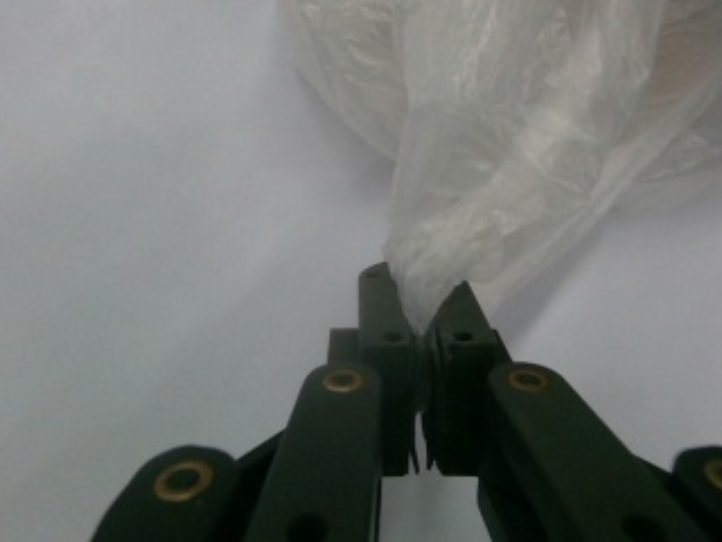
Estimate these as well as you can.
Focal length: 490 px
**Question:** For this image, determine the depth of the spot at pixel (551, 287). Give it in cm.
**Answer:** 15.0

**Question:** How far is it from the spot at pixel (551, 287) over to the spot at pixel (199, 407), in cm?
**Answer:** 10.6

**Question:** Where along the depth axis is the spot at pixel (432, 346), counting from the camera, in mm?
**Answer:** 85

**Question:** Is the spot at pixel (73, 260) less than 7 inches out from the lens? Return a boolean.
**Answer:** True

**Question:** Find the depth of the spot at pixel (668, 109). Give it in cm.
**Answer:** 15.0

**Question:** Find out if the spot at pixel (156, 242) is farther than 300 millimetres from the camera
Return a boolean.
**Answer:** False

